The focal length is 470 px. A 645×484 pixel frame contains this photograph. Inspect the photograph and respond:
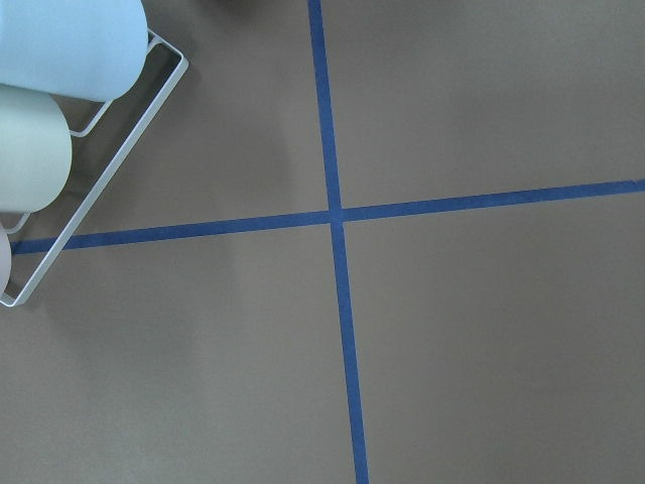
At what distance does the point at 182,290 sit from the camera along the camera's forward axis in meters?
0.358

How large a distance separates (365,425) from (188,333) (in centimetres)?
15.4

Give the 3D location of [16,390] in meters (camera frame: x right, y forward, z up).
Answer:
(-0.235, 0.358, -0.112)

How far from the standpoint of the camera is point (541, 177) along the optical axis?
36.1 cm

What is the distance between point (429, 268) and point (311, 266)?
91 millimetres

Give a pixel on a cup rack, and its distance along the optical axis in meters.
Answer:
[125,147], 0.348 meters

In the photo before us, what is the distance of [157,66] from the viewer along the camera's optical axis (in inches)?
13.62

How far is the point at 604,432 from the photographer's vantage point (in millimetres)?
370

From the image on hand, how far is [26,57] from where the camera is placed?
0.725 ft

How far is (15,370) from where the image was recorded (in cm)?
35.7

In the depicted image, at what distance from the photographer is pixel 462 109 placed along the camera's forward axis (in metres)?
0.357

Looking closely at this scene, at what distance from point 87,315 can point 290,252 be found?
16.2cm

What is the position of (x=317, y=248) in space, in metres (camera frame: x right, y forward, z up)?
(-0.004, 0.359, -0.003)

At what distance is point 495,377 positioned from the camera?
0.366m

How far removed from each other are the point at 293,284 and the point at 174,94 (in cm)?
16.9
